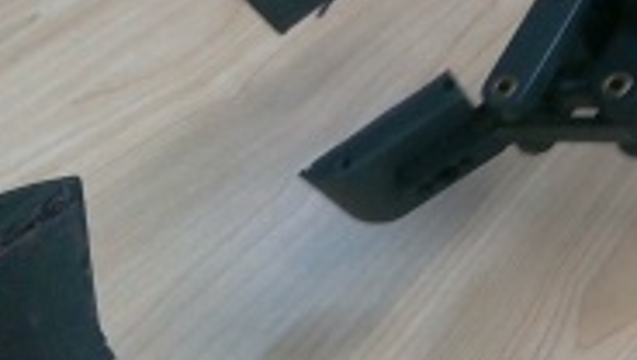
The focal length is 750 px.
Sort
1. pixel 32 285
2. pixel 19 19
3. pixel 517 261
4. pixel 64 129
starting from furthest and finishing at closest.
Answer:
pixel 19 19 > pixel 64 129 > pixel 517 261 > pixel 32 285

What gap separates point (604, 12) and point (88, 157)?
21.9 cm

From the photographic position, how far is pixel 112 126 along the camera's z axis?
12.65 inches

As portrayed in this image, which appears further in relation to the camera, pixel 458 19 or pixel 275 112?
pixel 458 19

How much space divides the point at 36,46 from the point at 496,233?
0.221 m

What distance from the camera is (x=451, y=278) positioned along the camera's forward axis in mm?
279

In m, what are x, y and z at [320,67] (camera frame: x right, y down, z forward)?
(0.002, -0.052, 0.348)

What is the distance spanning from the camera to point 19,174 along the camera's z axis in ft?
0.998

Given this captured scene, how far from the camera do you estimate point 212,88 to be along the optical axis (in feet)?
1.105

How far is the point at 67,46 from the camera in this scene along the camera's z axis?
1.148 feet

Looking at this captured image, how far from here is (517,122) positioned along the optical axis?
15.4cm

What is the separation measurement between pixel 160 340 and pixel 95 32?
0.163 meters

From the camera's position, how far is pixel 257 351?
0.852 ft

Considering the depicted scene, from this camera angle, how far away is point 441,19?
0.371 metres

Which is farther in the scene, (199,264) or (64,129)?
(64,129)

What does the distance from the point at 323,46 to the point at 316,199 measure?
9.0cm

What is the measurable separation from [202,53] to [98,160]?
7.4 cm

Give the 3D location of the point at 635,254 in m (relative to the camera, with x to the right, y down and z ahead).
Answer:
(0.126, 0.029, 0.288)

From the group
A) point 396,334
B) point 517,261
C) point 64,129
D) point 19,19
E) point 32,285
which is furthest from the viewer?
point 19,19

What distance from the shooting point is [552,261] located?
286mm

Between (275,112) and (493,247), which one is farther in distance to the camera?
(275,112)

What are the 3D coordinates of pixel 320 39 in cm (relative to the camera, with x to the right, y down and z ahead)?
(0.2, -6.7, 36.0)

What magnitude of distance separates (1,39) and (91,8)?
4.3 cm
